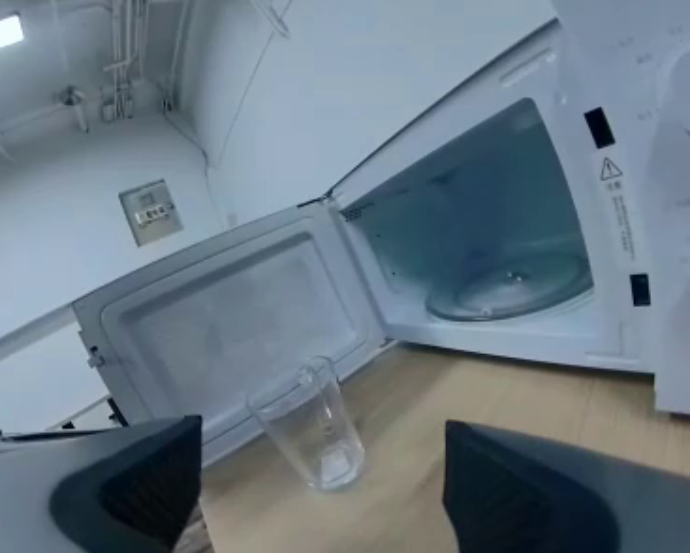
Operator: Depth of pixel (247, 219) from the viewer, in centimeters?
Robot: 236.8 centimeters
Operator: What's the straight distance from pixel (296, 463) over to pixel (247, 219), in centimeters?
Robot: 239.6 centimeters
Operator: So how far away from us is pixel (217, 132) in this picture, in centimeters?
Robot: 217.9 centimeters
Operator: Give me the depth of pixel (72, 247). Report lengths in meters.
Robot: 1.860 meters
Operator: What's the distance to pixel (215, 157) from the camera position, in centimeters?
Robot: 239.1 centimeters
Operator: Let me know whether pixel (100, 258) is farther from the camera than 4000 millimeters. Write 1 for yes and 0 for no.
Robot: 0
